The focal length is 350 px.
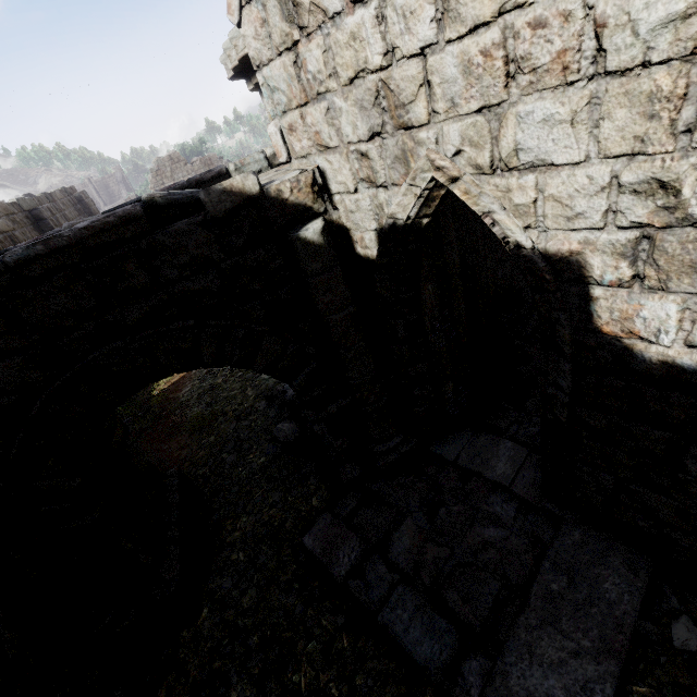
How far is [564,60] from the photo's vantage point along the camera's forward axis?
1918 mm

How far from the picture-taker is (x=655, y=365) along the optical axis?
2.54 metres

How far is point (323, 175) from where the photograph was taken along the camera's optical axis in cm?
370

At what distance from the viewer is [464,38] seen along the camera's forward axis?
2168 millimetres

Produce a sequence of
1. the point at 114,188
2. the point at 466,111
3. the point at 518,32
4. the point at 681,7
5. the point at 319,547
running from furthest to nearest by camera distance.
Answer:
the point at 114,188, the point at 319,547, the point at 466,111, the point at 518,32, the point at 681,7

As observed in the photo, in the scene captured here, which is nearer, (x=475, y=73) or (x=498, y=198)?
(x=475, y=73)

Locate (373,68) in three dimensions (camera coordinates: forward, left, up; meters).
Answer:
(2.67, -0.19, 2.15)

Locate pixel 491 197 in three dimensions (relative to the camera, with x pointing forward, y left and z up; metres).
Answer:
(2.60, -1.07, 1.12)

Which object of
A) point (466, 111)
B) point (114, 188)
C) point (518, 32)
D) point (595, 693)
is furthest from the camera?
point (114, 188)

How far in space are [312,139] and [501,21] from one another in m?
1.98

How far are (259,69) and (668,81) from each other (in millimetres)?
3323

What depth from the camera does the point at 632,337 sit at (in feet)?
8.30

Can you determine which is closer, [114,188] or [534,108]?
[534,108]

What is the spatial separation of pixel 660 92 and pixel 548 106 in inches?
20.7

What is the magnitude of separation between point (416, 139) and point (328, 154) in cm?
107

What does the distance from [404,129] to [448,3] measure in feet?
2.50

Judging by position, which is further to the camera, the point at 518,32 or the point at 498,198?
the point at 498,198

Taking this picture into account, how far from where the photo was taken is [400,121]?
277cm

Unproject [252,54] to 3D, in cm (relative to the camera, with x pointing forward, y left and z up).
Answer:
(340, 94, 286)

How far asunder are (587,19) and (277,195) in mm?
2614

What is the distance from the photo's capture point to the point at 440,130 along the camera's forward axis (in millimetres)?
2594

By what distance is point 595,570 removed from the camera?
3.69m

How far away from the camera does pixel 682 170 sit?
73.2 inches
